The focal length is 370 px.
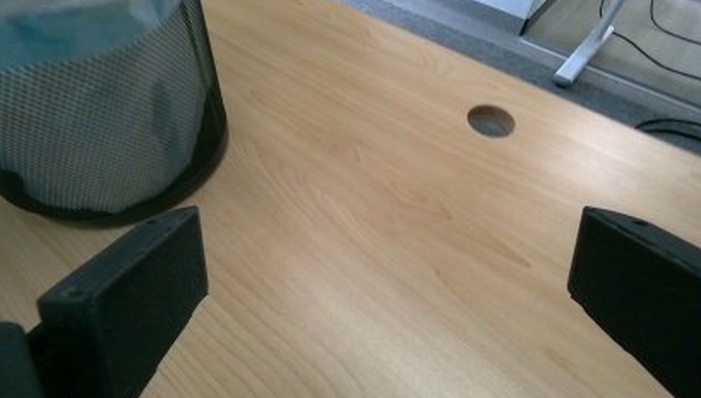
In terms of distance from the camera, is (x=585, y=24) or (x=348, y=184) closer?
(x=348, y=184)

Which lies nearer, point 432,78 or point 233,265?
point 233,265

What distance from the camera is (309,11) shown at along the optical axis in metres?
0.505

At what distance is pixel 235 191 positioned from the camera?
1.066 feet

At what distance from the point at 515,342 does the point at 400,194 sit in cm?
14.2

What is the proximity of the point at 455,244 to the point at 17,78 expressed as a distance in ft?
0.932

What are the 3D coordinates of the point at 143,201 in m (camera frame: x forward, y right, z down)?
(0.297, -0.165, 0.002)

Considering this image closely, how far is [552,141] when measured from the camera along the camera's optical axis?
366 millimetres

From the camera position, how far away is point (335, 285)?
275mm

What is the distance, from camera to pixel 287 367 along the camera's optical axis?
24.3cm

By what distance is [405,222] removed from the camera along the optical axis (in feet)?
1.009

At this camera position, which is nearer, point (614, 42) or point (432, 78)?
point (432, 78)

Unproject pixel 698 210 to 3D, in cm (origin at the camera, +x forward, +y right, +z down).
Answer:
(31.9, 30.1, 1.0)

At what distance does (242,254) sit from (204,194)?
2.82 inches

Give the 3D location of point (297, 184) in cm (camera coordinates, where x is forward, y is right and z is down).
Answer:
(33.0, -4.7, -1.3)

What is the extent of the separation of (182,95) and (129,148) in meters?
0.053

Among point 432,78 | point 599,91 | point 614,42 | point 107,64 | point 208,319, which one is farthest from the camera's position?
point 614,42

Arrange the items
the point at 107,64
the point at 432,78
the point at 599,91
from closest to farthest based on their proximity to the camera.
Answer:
1. the point at 107,64
2. the point at 432,78
3. the point at 599,91

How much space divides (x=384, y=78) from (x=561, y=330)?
0.301m

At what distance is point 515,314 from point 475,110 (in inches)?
8.81

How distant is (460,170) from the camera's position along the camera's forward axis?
342 mm

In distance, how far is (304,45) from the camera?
18.01 inches

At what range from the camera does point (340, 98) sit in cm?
39.9
